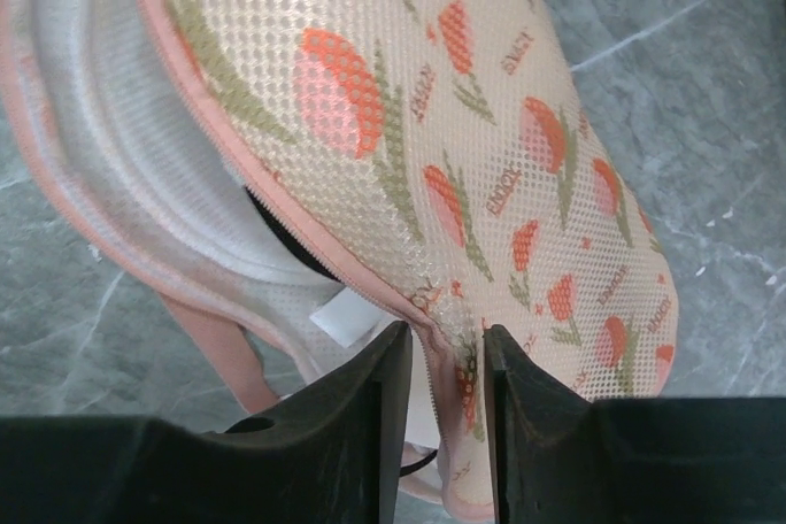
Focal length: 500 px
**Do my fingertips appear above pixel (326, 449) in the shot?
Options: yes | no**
yes

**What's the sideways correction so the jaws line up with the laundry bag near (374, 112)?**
Left 0.7 in.

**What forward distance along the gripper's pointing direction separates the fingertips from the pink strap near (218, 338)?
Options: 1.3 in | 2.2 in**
1.3 in

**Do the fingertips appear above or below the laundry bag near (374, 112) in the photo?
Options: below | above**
below

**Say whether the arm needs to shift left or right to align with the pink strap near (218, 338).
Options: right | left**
left

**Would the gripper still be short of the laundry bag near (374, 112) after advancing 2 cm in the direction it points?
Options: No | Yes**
Yes

